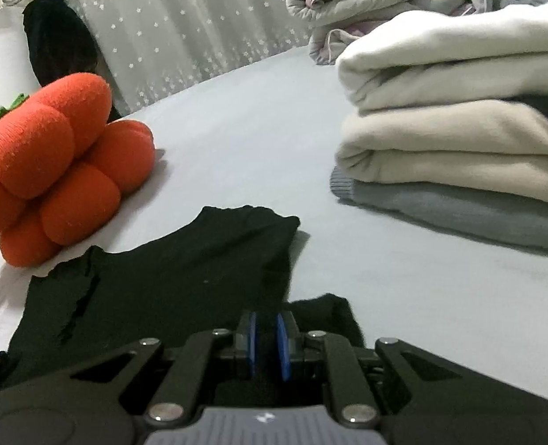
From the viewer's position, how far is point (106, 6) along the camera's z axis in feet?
5.539

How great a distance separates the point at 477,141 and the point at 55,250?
1.744ft

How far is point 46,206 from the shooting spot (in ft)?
1.281

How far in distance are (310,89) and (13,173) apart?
0.510 metres

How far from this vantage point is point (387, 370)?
75 mm

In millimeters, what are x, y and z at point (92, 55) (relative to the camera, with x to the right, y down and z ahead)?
(-1222, -1162, 1777)

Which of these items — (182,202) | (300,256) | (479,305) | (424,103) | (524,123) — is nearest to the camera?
(524,123)

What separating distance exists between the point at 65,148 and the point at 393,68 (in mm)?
389

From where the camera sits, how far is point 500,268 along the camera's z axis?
0.536ft

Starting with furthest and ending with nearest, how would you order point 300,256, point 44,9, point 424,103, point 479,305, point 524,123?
1. point 44,9
2. point 300,256
3. point 424,103
4. point 479,305
5. point 524,123

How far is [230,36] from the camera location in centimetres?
184.7

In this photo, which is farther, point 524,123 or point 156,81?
point 156,81

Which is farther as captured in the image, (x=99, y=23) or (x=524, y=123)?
(x=99, y=23)

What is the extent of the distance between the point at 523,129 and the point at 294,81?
61.1 cm

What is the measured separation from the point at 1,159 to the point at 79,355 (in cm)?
27.1

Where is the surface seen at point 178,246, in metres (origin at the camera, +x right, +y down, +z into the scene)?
(-0.088, 0.022, 0.294)

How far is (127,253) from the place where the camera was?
32.5 centimetres

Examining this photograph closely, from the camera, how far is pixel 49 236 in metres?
0.400

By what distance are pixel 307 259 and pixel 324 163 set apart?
5.43 inches

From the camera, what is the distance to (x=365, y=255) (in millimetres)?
217

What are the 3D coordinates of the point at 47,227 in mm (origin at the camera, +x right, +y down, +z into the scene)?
(-327, 3, 394)

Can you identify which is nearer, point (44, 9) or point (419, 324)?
point (419, 324)

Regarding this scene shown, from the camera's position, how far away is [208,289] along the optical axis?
0.719 feet
